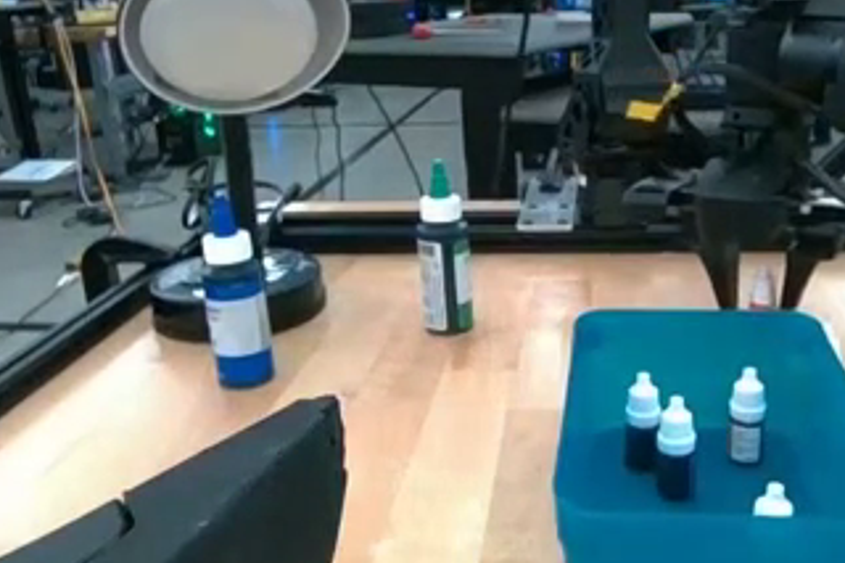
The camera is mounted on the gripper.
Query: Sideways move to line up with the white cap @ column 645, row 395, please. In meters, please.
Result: 0.039 m right
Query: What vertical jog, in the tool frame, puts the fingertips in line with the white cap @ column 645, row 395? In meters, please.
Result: 0.149 m down
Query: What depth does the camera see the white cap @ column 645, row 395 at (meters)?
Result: 0.420 m
